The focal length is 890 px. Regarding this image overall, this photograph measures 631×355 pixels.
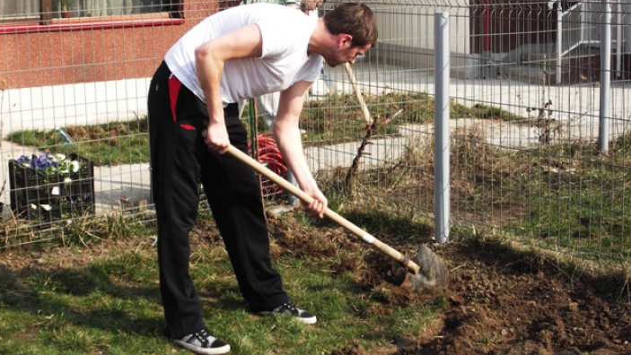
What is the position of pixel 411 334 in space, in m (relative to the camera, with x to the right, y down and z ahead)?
(0.51, 0.84, 4.74)

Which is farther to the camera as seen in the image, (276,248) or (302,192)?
(276,248)

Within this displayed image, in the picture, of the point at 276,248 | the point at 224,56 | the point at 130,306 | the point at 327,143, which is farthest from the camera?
the point at 327,143

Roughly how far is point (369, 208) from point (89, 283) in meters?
2.20

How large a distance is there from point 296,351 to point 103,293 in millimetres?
1453

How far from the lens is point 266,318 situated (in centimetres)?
497

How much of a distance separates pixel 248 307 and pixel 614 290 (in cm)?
212

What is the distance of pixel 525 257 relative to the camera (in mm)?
5621

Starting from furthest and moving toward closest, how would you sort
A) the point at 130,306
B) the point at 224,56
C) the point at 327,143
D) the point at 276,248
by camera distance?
the point at 327,143 > the point at 276,248 > the point at 130,306 > the point at 224,56

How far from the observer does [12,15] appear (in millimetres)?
9476

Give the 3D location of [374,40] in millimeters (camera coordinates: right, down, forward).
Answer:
(287, -664, 4315)

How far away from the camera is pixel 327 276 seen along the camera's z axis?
5.69 metres

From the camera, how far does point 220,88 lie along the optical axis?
4.39m

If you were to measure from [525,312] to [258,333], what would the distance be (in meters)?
1.50

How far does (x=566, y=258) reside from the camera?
5492 millimetres

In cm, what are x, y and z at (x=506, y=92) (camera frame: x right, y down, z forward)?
(236, -105, 1097)

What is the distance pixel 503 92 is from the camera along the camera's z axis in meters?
10.9

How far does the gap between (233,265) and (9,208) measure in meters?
2.61

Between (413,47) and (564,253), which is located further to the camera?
(413,47)

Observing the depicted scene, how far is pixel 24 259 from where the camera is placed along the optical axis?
19.6 ft

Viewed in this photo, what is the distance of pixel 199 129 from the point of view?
14.7 ft

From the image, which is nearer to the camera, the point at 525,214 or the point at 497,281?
the point at 497,281

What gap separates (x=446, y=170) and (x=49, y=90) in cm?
513
